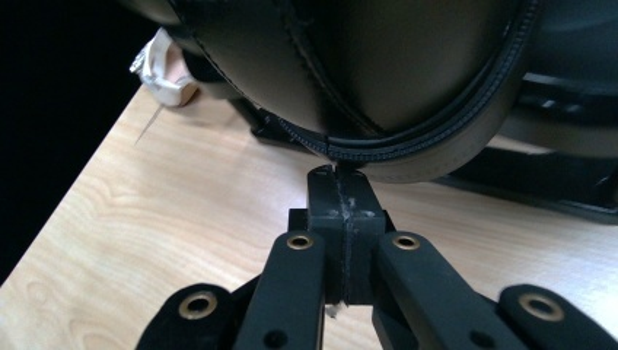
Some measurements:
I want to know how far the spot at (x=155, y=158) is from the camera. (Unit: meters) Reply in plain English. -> The z-distance from the camera to the spot at (x=155, y=158) is 0.354 m.
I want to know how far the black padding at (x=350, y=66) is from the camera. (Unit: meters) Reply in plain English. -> The z-distance from the camera to the black padding at (x=350, y=66) is 0.067 m.
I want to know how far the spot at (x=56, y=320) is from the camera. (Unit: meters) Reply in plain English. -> The z-distance from the camera to the spot at (x=56, y=320) is 0.300 m.
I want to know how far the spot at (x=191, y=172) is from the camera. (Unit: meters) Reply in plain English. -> The z-distance from the camera to the spot at (x=191, y=172) is 0.318 m.
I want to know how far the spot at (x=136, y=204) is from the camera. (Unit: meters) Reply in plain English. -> The z-distance from the camera to the spot at (x=136, y=204) is 0.330 m.
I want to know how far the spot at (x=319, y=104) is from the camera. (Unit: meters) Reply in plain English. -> The z-distance from the camera to the spot at (x=319, y=104) is 0.075 m.
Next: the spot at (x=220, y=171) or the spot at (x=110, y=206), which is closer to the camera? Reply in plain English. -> When the spot at (x=220, y=171) and the spot at (x=110, y=206) are compared by distance to the camera, the closer is the spot at (x=220, y=171).
